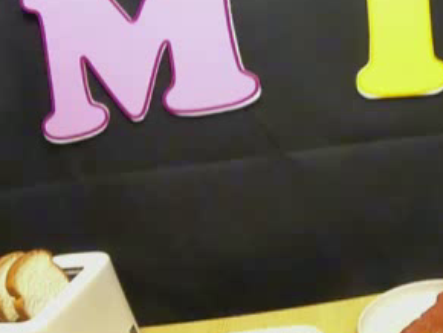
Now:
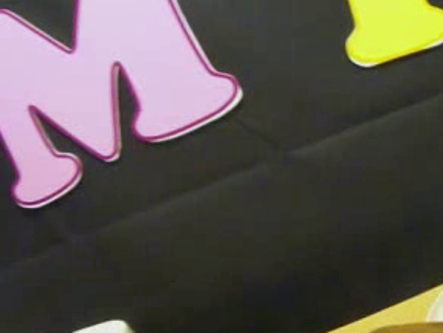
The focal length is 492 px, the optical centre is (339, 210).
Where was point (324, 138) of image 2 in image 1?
[317, 148]
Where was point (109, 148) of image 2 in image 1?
[137, 110]
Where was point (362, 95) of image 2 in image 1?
[359, 120]
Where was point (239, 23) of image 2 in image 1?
[275, 34]
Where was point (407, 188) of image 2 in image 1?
[373, 207]
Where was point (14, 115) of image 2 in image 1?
[67, 60]
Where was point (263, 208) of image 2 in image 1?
[248, 194]
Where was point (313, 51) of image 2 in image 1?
[329, 73]
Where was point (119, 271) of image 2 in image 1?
[110, 217]
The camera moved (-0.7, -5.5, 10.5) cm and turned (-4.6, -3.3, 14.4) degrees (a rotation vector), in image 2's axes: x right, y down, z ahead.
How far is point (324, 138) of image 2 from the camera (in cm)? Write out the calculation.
Match in image 1: (317, 148)
Lens distortion: too large to triangulate
Estimated depth ≈ 68.0 cm
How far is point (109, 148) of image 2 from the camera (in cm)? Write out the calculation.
Match in image 1: (137, 110)
Lens distortion: too large to triangulate
Estimated depth ≈ 59.4 cm
